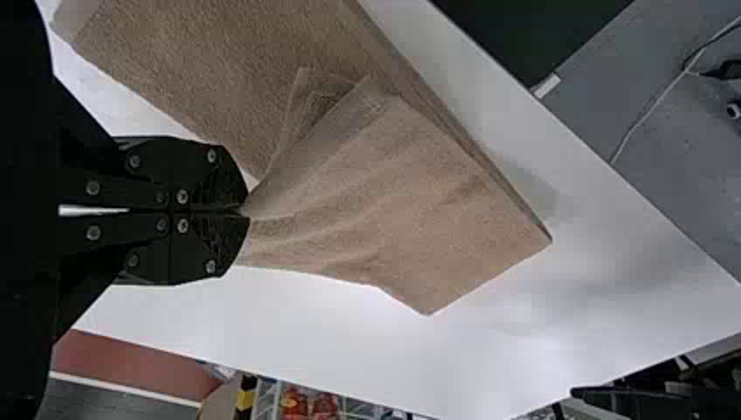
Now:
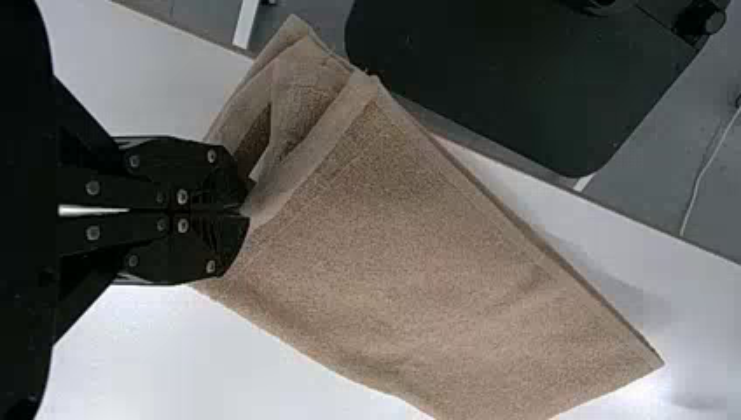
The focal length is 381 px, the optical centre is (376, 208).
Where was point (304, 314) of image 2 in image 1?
[144, 73]
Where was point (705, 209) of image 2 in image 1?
[625, 165]
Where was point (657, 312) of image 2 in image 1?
[497, 166]
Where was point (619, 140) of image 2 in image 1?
[557, 59]
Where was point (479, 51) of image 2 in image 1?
out of view
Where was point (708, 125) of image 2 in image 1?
[653, 82]
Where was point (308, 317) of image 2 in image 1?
[148, 79]
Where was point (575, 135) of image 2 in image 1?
[518, 42]
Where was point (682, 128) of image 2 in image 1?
[629, 80]
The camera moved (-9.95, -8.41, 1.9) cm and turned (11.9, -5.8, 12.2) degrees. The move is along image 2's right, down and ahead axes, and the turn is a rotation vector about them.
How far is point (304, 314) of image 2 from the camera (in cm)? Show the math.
In image 1: (144, 73)
Lens distortion: small
Without the rotation = (144, 73) rotated by (-11.9, 5.8, -12.2) degrees = (188, 204)
Disparity in x = 188 - 304 = -116 px
Pixels from centre = 188 - 376 = -188 px
Depth = (focal length · move right - pixels from centre · move ahead) / disparity = (381 · (-9.95) - (-188) · 1.9) / (-116) = (-3790.95 - (-357.2)) / (-116) = -3433.75 / (-116) = 29.6 cm
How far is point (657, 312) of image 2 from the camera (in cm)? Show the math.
In image 1: (497, 166)
Lens distortion: small
Without the rotation = (497, 166) rotated by (-11.9, 5.8, -12.2) degrees = (536, 215)
Disparity in x = 536 - 657 = -121 px
Pixels from centre = 536 - 376 = 160 px
Depth = (focal length · move right - pixels from centre · move ahead) / disparity = (381 · (-9.95) - 160 · 1.9) / (-121) = (-3790.95 - 304) / (-121) = -4094.95 / (-121) = 33.8 cm
